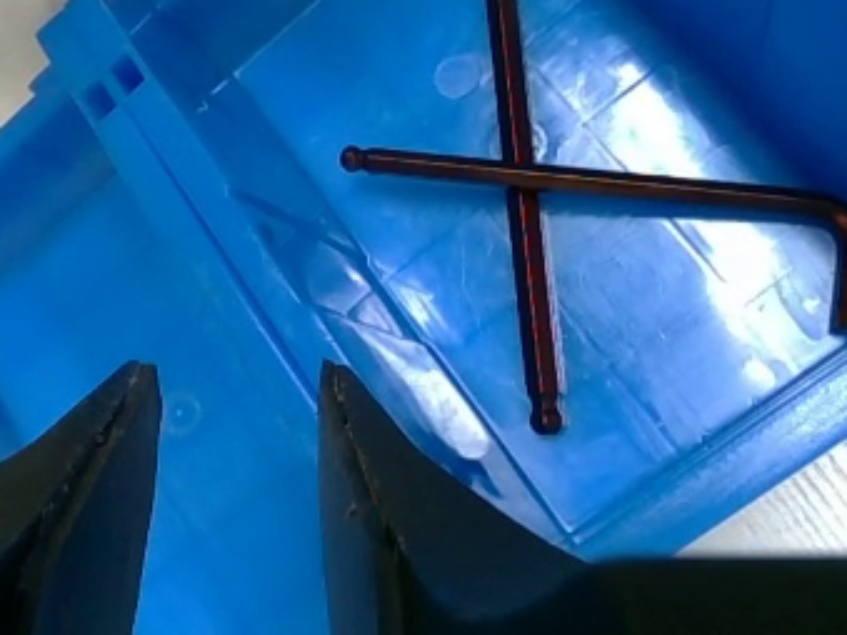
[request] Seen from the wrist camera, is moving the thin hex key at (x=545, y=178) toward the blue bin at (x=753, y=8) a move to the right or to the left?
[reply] right
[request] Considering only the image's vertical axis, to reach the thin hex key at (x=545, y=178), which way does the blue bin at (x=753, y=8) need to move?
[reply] down
